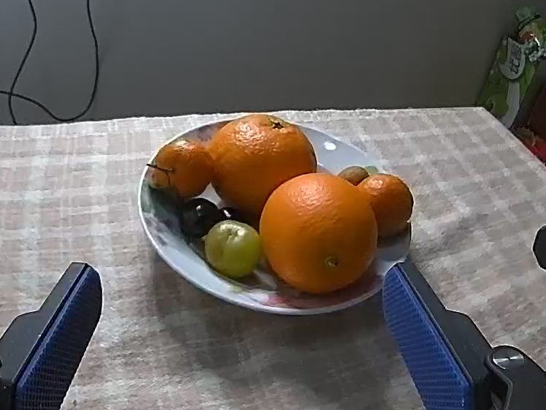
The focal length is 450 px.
Input: Quick one: in the image, is the dark plum right of the tangerine or left of it?
Output: left
Input: Compared with the green fruit at 233,249, is the tangerine further right or left in the photo?
Output: right
Input: Is the measured width of the green fruit at 233,249 below 5 cm? (yes/no)
Output: yes
